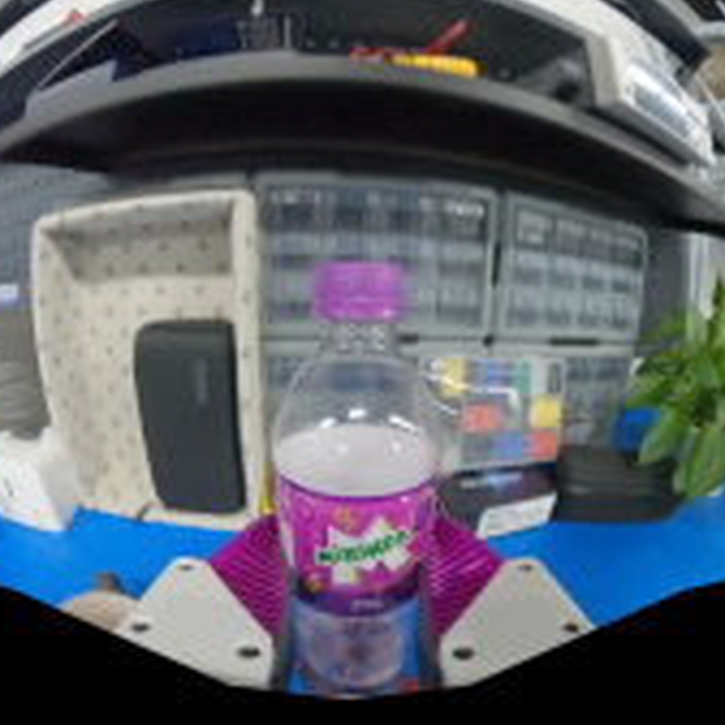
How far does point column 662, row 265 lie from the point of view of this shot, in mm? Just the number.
618

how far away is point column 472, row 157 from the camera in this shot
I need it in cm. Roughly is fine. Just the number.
49

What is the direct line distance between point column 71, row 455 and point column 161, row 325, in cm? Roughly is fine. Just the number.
21

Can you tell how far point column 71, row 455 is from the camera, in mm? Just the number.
331

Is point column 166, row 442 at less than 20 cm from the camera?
No.

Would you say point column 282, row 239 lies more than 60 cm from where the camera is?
No.

